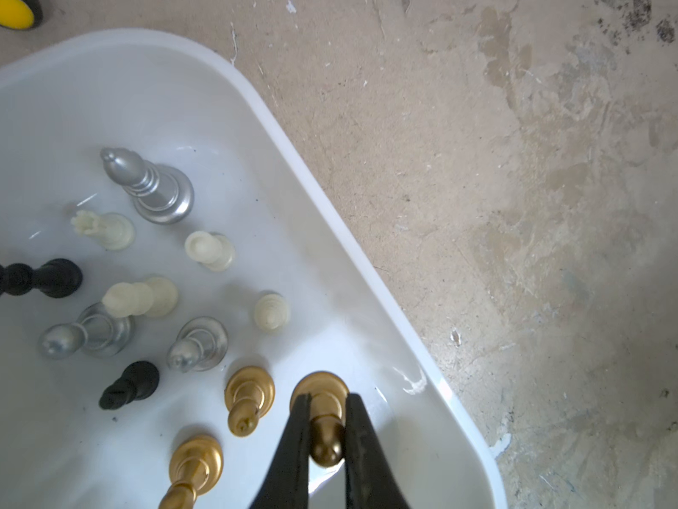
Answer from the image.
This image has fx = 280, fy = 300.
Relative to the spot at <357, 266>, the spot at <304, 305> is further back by 0.06 metres.
